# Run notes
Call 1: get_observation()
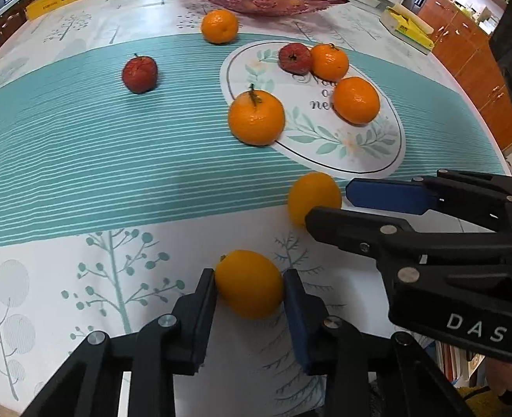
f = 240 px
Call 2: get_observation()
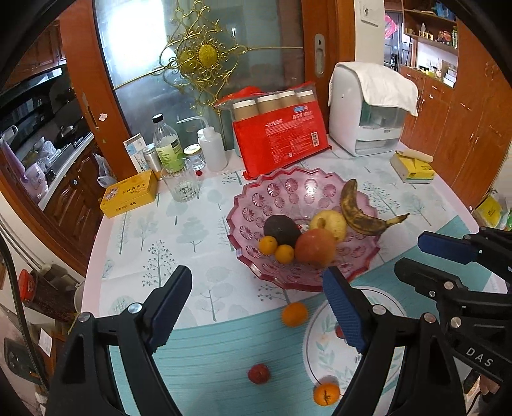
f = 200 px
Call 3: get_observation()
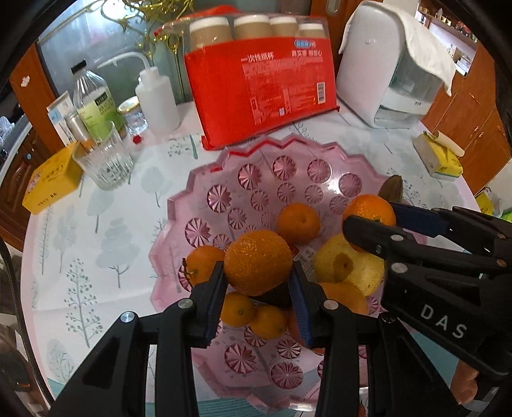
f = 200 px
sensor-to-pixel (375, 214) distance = 116mm
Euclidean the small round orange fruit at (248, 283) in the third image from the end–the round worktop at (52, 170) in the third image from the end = 161mm
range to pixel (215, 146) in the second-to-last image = 507mm
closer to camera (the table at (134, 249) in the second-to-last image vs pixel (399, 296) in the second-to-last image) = Pixel (399, 296) in the second-to-last image
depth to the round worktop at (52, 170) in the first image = 128mm
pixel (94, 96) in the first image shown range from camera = 161mm
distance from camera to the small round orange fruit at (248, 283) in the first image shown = 102mm
